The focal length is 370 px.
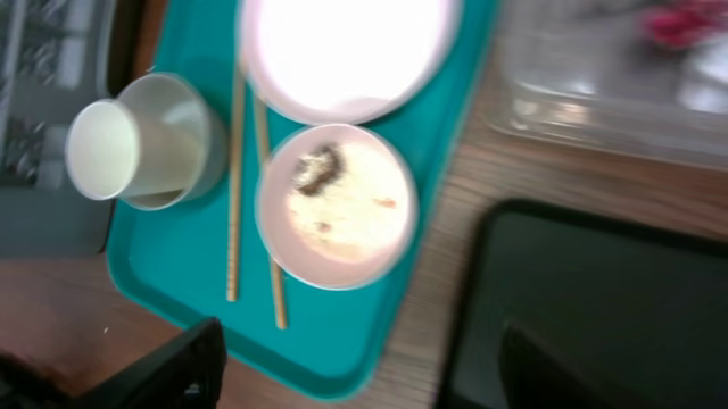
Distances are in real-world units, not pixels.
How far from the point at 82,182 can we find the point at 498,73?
1.083 ft

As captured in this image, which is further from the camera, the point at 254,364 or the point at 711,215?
the point at 254,364

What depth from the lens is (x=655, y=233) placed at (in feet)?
0.796

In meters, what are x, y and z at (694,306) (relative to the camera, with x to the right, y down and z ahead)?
(0.215, 0.066, 0.235)

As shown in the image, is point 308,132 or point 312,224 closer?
point 308,132

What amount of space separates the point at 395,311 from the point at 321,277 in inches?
2.83

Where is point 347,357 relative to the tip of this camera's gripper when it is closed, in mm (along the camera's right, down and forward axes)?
(-11, 96, 217)

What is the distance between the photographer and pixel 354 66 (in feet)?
1.003

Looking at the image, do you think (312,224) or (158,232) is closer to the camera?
(312,224)

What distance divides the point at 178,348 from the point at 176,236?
33.0 cm

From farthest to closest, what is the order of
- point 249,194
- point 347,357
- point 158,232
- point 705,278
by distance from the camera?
point 158,232, point 249,194, point 347,357, point 705,278

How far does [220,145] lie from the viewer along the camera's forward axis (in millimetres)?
332

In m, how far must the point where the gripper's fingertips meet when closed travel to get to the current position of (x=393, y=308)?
0.196

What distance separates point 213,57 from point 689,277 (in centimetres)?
42.1

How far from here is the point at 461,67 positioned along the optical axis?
0.276 metres

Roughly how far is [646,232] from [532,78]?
130mm

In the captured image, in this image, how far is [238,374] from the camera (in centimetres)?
34.8

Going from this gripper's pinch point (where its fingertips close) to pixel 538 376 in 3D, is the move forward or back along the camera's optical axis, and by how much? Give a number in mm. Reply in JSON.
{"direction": "back", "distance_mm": 20}

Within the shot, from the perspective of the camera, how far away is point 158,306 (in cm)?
35.9

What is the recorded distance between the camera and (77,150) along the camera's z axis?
292 millimetres

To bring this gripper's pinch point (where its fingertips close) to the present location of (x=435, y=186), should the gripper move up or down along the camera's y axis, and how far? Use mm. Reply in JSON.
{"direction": "up", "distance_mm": 47}

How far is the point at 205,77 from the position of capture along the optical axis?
360 mm

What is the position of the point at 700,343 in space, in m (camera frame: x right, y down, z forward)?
(0.217, 0.090, 0.234)

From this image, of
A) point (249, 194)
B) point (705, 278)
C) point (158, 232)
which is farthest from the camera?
point (158, 232)

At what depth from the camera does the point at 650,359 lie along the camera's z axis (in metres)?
0.243

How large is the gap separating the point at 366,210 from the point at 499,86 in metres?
0.135

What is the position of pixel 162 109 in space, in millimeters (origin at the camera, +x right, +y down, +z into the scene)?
(-194, -92, 359)
